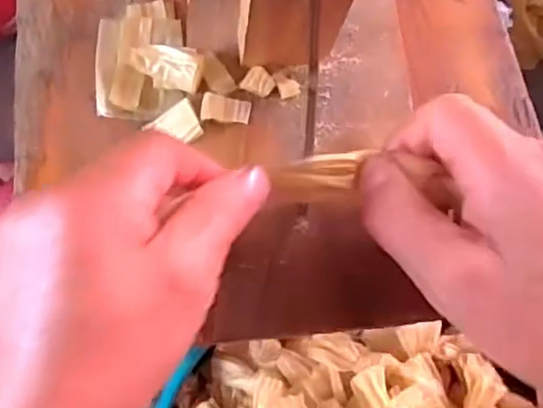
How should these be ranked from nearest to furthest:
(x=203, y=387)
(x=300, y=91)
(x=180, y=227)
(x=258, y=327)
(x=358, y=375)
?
(x=180, y=227) → (x=258, y=327) → (x=300, y=91) → (x=358, y=375) → (x=203, y=387)

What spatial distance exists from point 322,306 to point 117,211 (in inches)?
4.12

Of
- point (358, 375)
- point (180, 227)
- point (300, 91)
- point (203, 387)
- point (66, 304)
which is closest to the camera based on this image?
point (66, 304)

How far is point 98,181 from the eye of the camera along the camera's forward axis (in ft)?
0.624

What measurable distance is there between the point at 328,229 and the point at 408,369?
0.549ft

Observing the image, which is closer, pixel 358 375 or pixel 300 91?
pixel 300 91

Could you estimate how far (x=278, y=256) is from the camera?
0.873 ft

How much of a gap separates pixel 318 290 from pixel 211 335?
0.152 ft

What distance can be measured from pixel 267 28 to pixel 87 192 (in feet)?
0.353

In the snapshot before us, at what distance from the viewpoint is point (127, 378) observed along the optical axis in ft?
0.620

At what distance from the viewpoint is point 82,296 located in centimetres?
18.4

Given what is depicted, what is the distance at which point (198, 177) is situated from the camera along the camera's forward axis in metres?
0.231

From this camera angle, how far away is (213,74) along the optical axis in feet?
0.943

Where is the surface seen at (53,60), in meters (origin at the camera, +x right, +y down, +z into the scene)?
(-0.106, -0.070, 0.303)

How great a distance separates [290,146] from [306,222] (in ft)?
0.118

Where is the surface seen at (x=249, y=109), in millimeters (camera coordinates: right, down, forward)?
(-10, -43, 285)

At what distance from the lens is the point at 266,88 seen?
0.931 feet

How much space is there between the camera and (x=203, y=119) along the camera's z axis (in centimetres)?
28.0

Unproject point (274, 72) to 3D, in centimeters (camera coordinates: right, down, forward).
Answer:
(0.1, -6.0, 28.8)

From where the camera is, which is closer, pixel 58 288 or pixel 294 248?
pixel 58 288

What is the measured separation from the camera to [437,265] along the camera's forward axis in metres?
0.209

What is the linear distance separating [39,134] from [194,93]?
0.246 feet

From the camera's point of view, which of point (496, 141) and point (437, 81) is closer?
point (496, 141)
